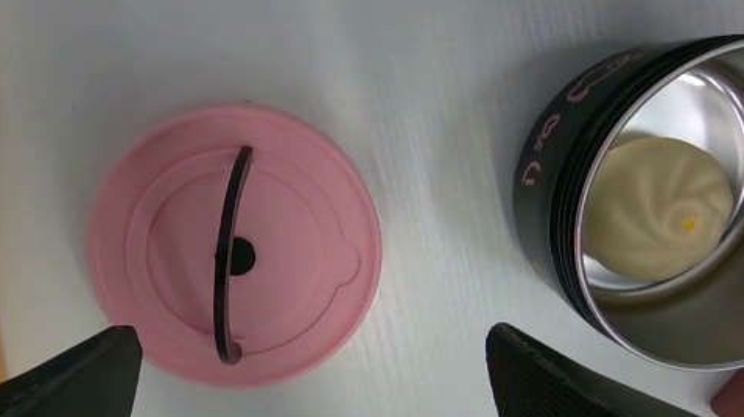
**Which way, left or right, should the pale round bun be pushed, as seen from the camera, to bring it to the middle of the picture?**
left

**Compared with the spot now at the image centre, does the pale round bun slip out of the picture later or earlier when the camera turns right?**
later

